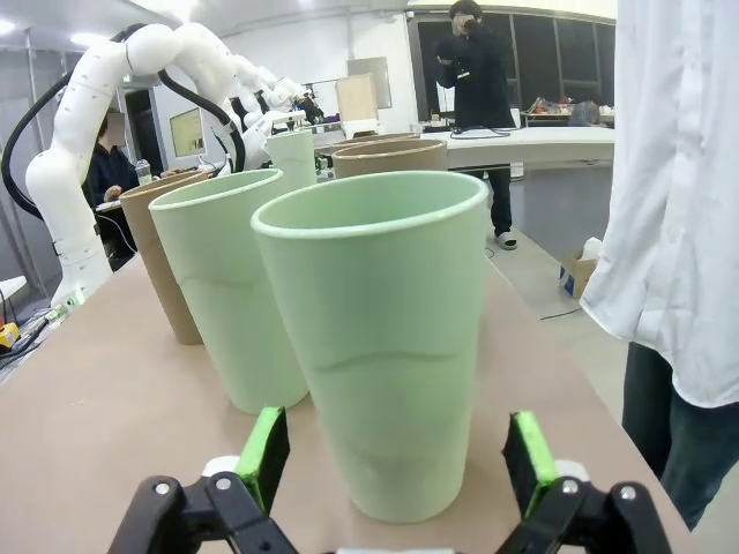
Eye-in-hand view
Operator: Estimate depth: the surface at 446,176. In cm, please.
Robot: ~17 cm
Operator: how far away is the surface at 674,38 from the camera in this shot
In cm, please.
Robot: ~29 cm
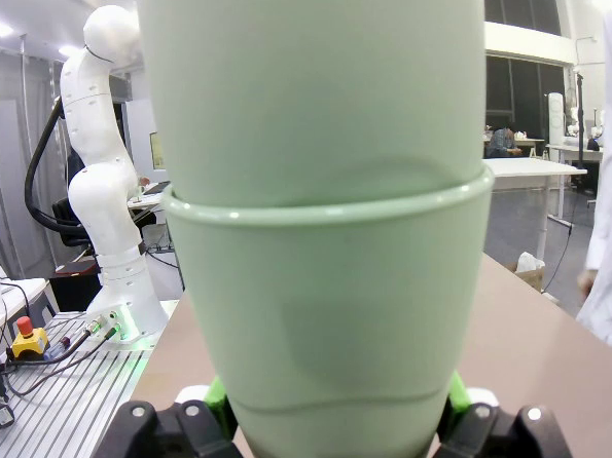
Operator: Estimate depth: the surface at 368,300. In cm, please.
Robot: ~6 cm
Operator: how far away is the surface at 134,360 from the camera in this shot
In cm, please.
Robot: ~69 cm
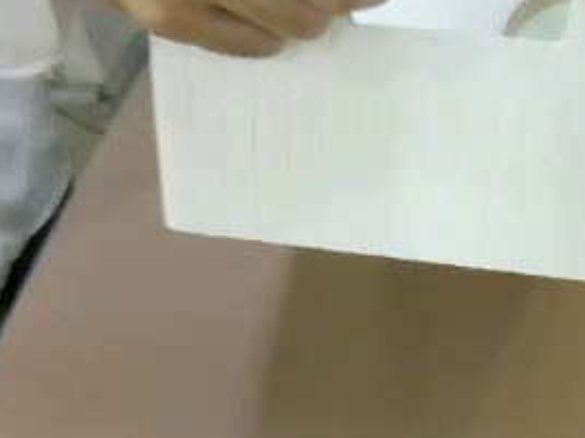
Operator: Estimate depth: the surface at 500,362. In cm, please.
Robot: ~48 cm
Operator: how far away is the surface at 291,130 from the camera in this shot
In cm, please.
Robot: ~33 cm
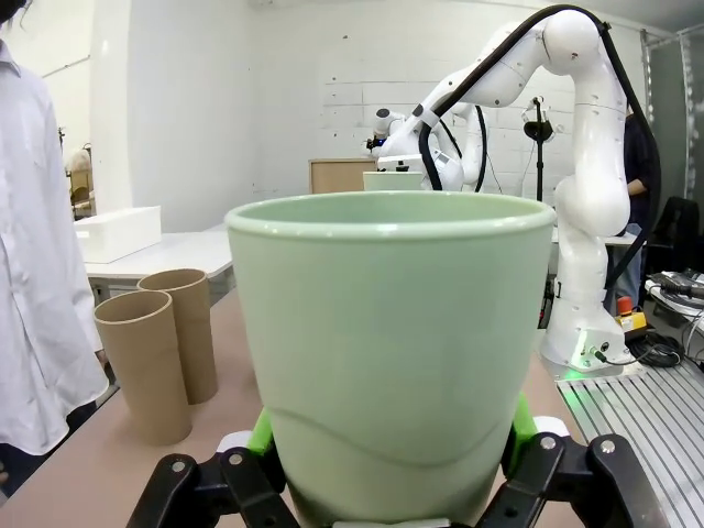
Operator: Estimate depth: the surface at 218,232. In cm, please.
Robot: ~161 cm
Operator: how far away is the surface at 312,112 from the camera in this shot
In cm, please.
Robot: ~329 cm
